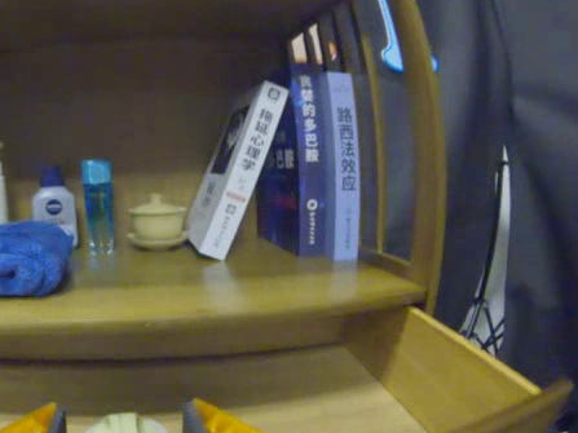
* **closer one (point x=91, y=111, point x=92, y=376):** Point x=92, y=376
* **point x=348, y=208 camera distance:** 0.522 m
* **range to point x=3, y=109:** 0.543 m
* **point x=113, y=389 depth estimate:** 0.374 m
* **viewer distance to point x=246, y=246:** 0.607 m
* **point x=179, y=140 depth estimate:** 0.657 m
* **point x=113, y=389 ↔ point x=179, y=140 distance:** 0.450 m
